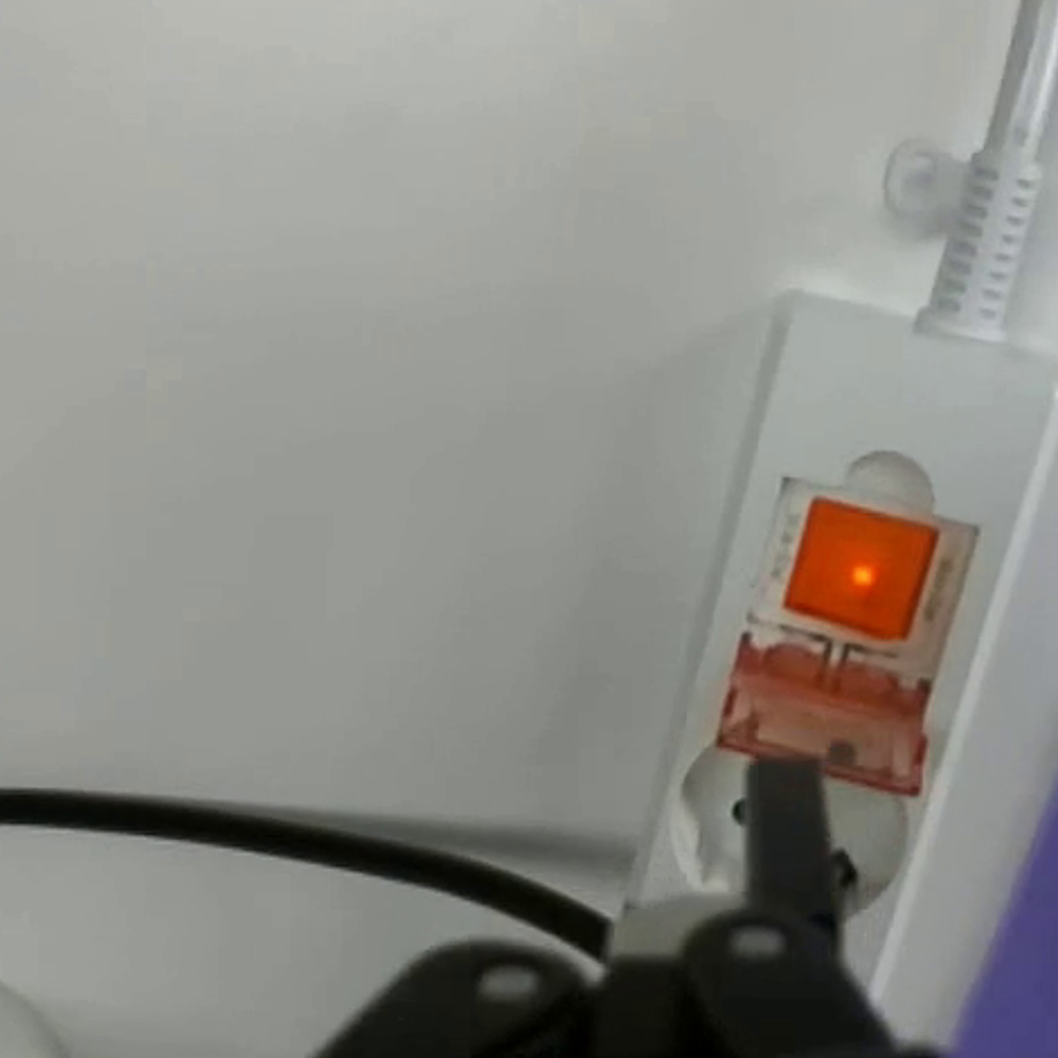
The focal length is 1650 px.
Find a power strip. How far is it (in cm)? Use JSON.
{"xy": [908, 419], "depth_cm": 26.6}
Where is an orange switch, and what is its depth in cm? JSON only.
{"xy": [867, 548], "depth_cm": 27.3}
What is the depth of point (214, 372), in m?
0.306
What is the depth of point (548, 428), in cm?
30.5
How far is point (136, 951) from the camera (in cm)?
34.5
